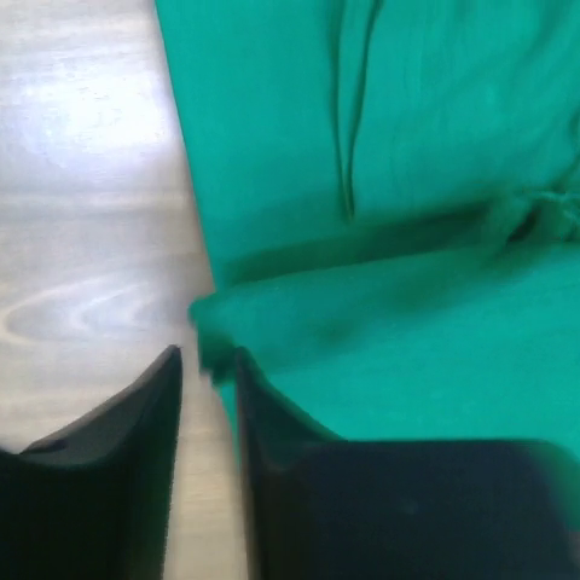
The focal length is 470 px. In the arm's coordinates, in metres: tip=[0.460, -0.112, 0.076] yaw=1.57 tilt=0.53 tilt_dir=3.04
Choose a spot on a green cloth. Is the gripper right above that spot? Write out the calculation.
Green cloth: at (373, 141)
Spot straight below the gripper: (203, 301)
Offset right in the picture ≈ 0.065 m
Offset up in the picture ≈ 0.062 m
Picture right, in the arm's axes = (cos(yaw), sin(yaw)) = (cos(1.57), sin(1.57)) = (0.001, 1.000)
Picture up, in the arm's axes = (-sin(yaw), cos(yaw)) = (-1.000, 0.001)
Move = offset right × picture right + offset up × picture up = 0.065 × (0.001, 1.000) + 0.062 × (-1.000, 0.001) = (-0.062, 0.065) m
Target = tip + move = (0.460, -0.112) + (-0.062, 0.065) = (0.398, -0.047) m
Distance to move = √((-0.062)² + 0.065²) = 0.090 m
Lined up (within 0.02 m)? 0.090 ≥ 0.02, so no
